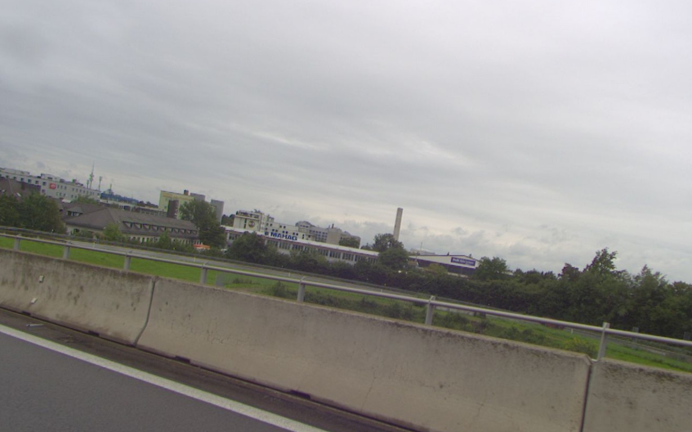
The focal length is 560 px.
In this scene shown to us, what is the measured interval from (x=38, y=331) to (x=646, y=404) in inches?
346

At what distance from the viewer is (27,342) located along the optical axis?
7572 millimetres

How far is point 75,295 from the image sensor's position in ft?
30.1

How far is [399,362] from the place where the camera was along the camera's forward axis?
5747 mm

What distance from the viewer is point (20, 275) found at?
33.6 feet

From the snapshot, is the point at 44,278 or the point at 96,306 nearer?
the point at 96,306

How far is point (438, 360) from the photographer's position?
5499 millimetres

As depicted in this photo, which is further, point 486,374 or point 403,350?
point 403,350

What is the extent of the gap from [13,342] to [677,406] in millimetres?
7859

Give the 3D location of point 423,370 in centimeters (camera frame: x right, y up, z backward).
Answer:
(80, -154, -559)

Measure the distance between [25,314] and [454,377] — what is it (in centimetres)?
783

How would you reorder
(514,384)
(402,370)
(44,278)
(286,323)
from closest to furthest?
1. (514,384)
2. (402,370)
3. (286,323)
4. (44,278)

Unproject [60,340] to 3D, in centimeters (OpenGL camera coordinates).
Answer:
(-420, -178, -827)

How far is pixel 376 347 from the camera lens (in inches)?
234

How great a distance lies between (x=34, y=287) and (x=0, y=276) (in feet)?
4.17

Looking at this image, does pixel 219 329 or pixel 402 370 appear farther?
pixel 219 329

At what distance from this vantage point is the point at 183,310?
7695 millimetres

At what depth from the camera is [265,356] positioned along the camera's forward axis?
6.73 metres

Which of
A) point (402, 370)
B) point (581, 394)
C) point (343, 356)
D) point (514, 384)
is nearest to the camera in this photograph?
point (581, 394)

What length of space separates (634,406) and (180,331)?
5.69 metres

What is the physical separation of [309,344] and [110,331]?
142 inches

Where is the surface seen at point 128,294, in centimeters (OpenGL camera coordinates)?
(-326, -114, -842)

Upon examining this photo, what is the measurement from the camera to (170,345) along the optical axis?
7566 millimetres
